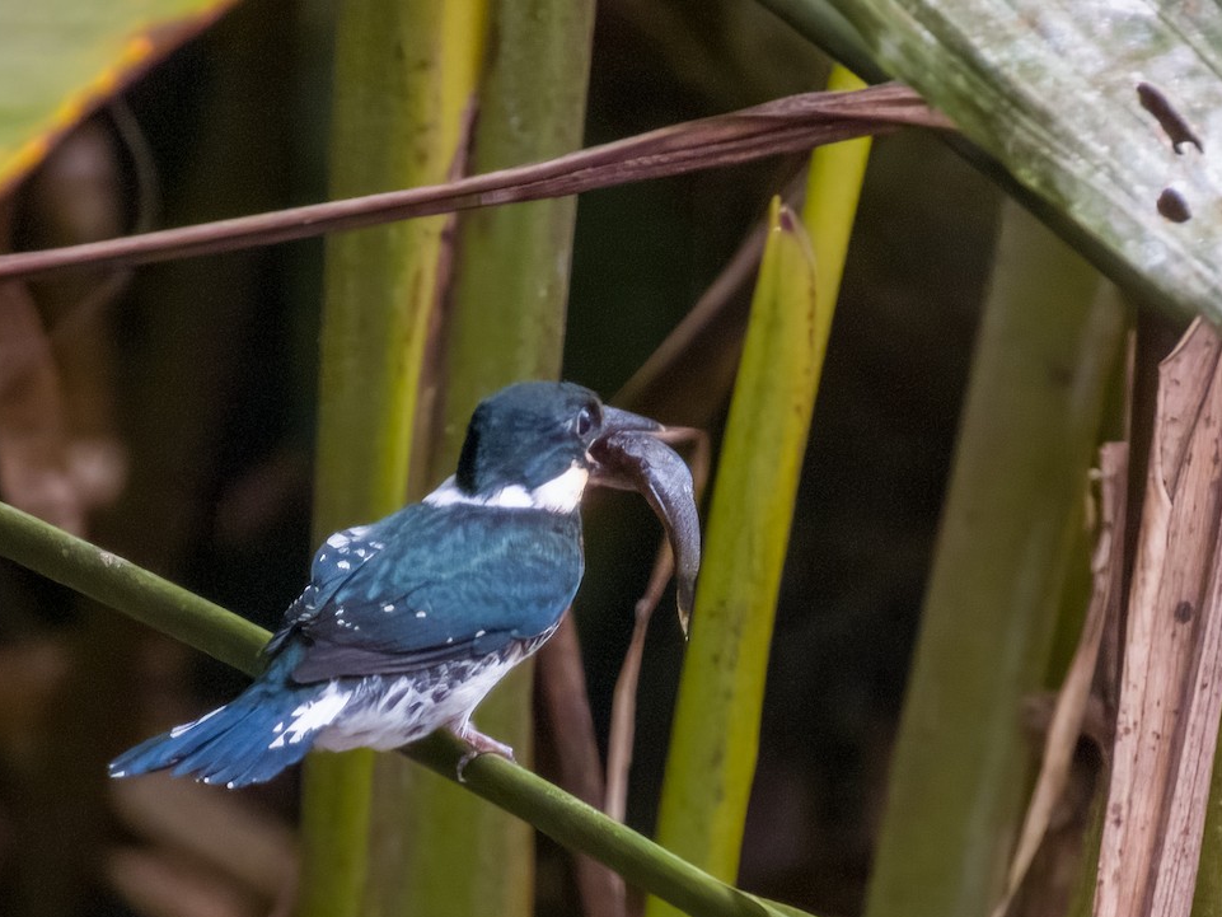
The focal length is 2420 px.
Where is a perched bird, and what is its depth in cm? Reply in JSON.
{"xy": [421, 597], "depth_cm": 91.4}
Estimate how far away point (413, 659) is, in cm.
89.1
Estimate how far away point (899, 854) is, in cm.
88.5
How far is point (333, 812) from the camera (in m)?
0.825
